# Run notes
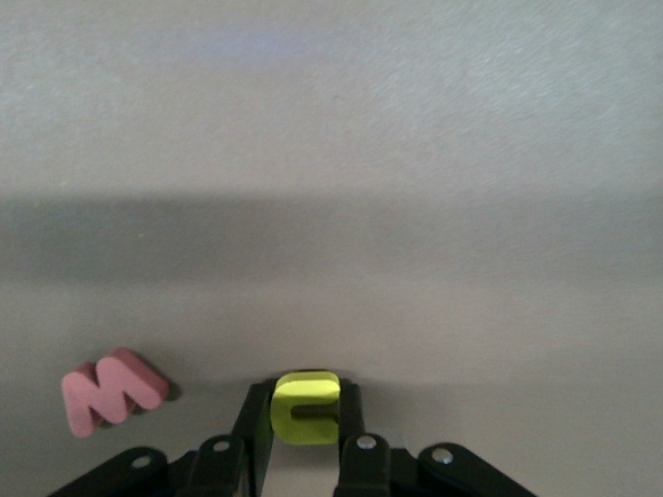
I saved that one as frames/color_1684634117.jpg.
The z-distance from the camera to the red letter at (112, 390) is 15.7 cm.
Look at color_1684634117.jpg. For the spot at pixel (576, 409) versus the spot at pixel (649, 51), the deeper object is the spot at pixel (576, 409).
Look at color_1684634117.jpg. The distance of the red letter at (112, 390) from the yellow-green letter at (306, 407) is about 7.0 cm.
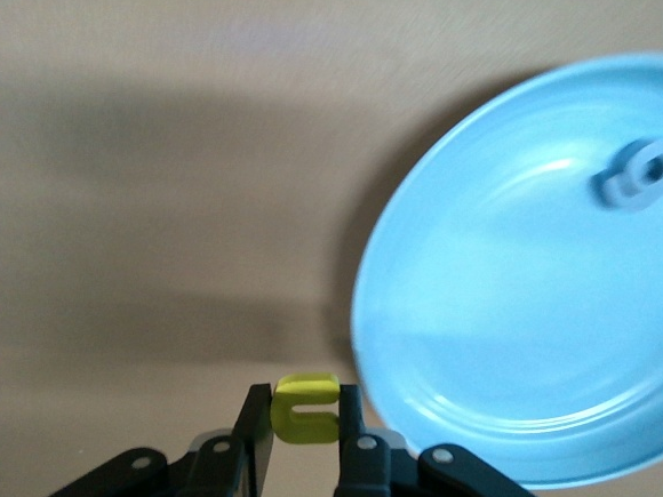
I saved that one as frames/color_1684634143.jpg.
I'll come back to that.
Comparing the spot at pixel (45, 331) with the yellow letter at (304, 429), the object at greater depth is the spot at pixel (45, 331).
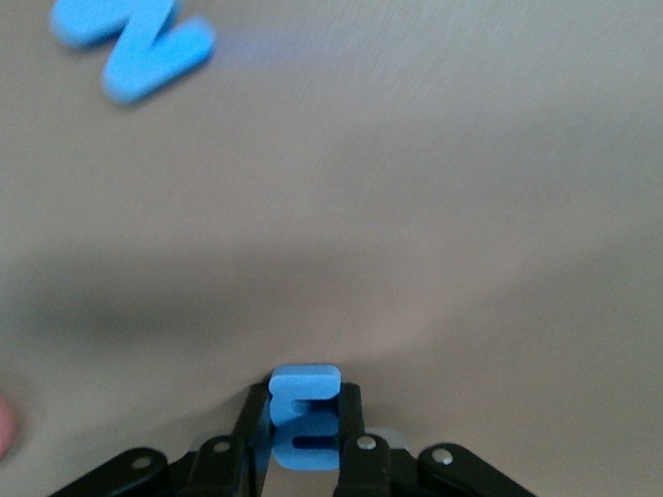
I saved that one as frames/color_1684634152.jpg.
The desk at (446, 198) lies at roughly 14.7 cm from the camera.
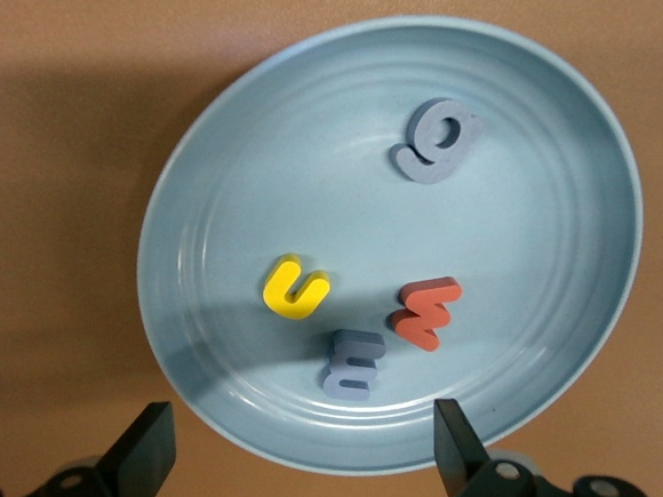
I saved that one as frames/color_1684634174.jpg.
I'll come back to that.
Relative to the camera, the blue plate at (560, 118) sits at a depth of 16.3 cm.
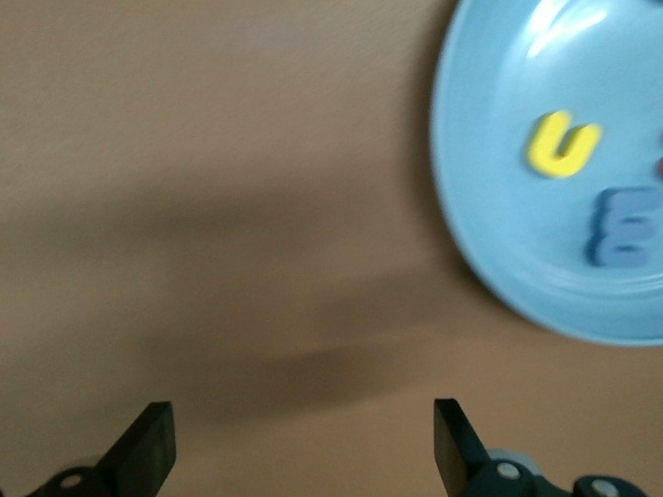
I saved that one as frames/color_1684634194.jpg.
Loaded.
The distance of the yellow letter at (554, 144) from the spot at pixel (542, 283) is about 6.2 cm.
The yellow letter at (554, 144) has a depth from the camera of 18.2 cm.
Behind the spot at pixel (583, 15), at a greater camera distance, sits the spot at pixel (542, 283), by 2.7 cm.
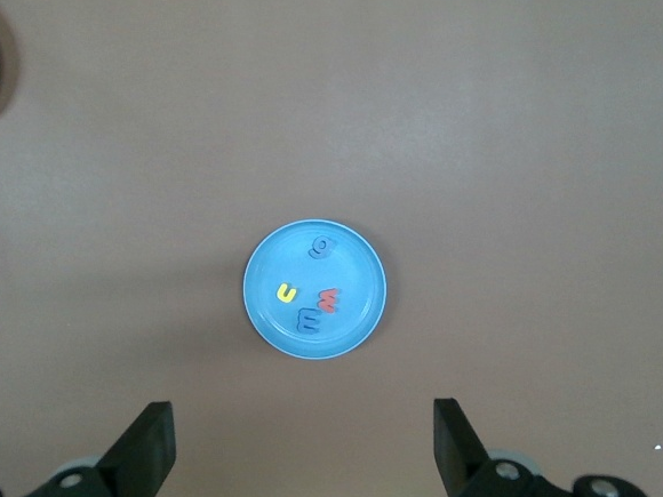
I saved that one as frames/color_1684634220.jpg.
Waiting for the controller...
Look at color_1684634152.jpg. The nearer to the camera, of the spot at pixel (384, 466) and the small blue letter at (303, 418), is the spot at pixel (384, 466).
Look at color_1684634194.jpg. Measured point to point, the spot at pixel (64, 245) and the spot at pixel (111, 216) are 2.7 cm apart.
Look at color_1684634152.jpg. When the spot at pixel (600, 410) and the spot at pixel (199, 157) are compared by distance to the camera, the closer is the spot at pixel (199, 157).
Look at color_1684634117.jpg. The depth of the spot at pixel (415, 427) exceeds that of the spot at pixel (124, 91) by 2.4 cm.
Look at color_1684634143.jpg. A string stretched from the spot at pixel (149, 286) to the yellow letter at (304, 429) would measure 9.8 cm.
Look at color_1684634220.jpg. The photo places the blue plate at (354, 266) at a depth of 62.7 cm.
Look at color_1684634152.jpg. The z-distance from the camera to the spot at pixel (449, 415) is 16.6 cm.
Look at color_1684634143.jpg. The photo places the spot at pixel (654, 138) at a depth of 17.7 cm.
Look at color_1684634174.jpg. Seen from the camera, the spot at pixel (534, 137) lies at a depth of 17.2 cm.
